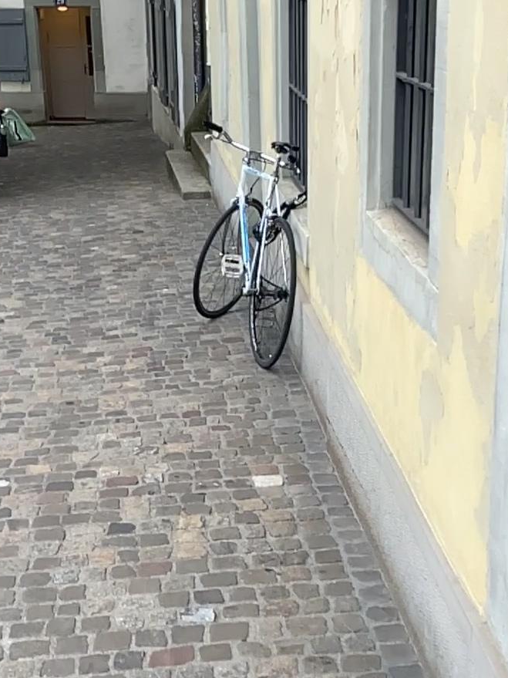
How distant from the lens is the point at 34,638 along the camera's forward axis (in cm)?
315

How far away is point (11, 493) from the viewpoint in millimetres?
4129

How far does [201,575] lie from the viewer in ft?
11.4

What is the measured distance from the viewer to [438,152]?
8.88ft

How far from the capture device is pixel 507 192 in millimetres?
2129

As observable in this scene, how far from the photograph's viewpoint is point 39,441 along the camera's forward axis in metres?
4.60

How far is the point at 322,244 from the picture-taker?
14.3ft

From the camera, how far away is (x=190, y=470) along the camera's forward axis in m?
4.25

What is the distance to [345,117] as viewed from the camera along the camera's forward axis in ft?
13.0

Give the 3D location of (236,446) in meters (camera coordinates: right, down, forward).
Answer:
(-0.06, 0.39, 4.46)

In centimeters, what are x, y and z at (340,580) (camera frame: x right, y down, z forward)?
(24, 67, 342)
